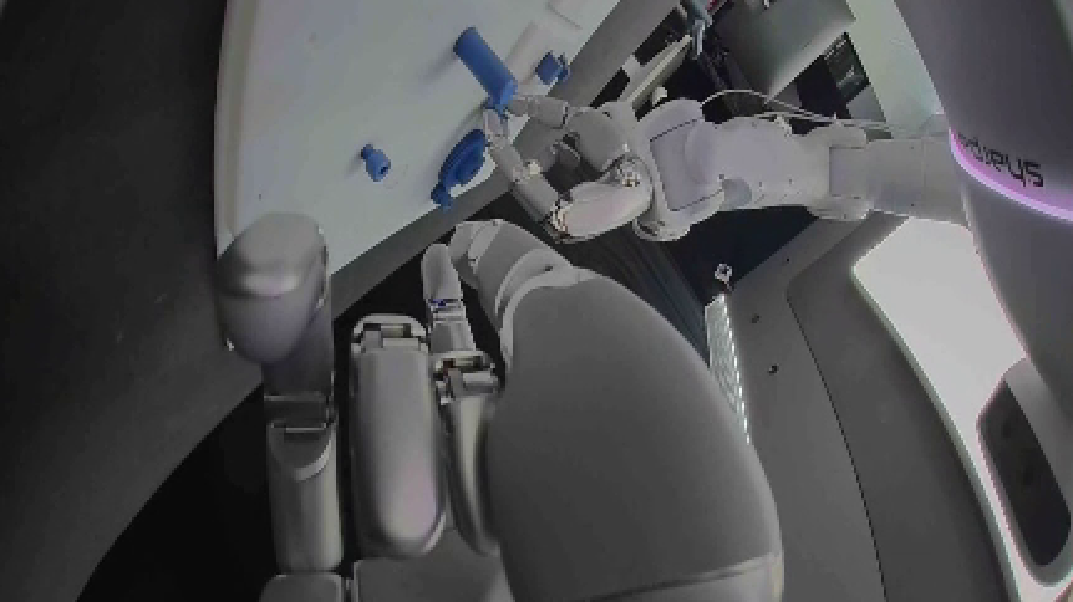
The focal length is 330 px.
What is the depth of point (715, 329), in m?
2.885
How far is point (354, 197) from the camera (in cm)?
19.2
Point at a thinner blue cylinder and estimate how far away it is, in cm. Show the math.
Position in the image: (481, 60)
Edge pixels: (463, 34), (510, 99)
Span in the image = √((510 - 463)² + (99 - 34)²) = 80 px
Physical span ≈ 4.0 cm
Distance = focal length × physical span / span in the image = 330 × 4.0 / 80 = 16.5 cm
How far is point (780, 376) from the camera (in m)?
1.885
